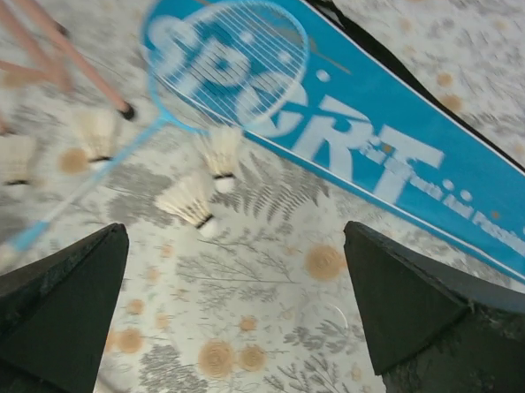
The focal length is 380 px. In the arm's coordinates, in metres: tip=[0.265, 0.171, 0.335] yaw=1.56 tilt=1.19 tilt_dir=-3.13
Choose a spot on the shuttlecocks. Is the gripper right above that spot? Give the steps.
Shuttlecocks: at (187, 200)
Going straight down, the gripper lands at: (251, 286)
Error right in the picture: about -0.074 m
Error up in the picture: about 0.095 m
Picture right, in the arm's axes = (cos(yaw), sin(yaw)) = (cos(1.56), sin(1.56)) = (0.011, 1.000)
Picture up, in the arm's axes = (-sin(yaw), cos(yaw)) = (-1.000, 0.011)
Move = error right * picture right + error up * picture up = -0.074 * (0.011, 1.000) + 0.095 * (-1.000, 0.011) = (-0.096, -0.073) m
Goal = tip + move = (0.265, 0.171) + (-0.096, -0.073) = (0.169, 0.098) m
Length of the move = sqrt((-0.096)^2 + (-0.073)^2) = 0.121 m
Lined up (within 0.02 m)? 0.121 >= 0.02, so no
